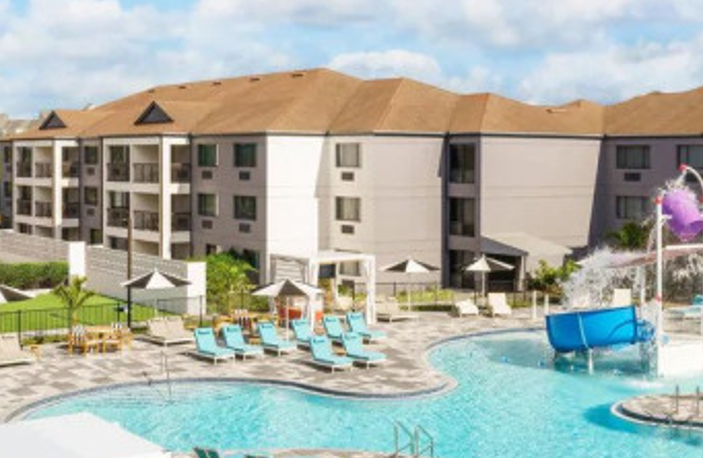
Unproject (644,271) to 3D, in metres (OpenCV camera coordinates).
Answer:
(12.60, 1.81, 47.49)

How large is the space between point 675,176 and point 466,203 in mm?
9882

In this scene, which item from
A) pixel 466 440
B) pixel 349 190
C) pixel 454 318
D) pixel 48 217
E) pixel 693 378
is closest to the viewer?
pixel 466 440

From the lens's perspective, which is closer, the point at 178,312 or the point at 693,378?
the point at 693,378

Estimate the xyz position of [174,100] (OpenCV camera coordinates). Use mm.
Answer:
(-10413, -7584, 68162)

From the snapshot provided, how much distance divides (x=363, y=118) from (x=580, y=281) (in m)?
13.5

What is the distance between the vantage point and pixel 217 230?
57.7 m

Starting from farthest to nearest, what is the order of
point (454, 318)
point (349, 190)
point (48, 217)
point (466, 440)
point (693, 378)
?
1. point (48, 217)
2. point (349, 190)
3. point (454, 318)
4. point (693, 378)
5. point (466, 440)

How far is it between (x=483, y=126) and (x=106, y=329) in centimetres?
2171

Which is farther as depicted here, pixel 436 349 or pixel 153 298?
pixel 153 298

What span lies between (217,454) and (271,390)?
35.2 feet

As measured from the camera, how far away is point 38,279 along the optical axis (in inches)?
2191

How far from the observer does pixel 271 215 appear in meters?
53.7

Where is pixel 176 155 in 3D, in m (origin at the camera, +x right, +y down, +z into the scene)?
(-9.18, -3.82, 60.62)

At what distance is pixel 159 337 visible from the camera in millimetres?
38597

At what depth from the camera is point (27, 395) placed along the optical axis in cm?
3009

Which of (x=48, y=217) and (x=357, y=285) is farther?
(x=48, y=217)

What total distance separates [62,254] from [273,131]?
13755mm

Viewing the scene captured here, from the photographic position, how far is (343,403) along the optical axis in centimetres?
3021

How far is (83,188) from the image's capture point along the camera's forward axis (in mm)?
68643

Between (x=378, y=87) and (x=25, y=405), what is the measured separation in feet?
110

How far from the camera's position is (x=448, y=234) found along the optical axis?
2140 inches

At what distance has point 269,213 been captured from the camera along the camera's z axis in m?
53.7
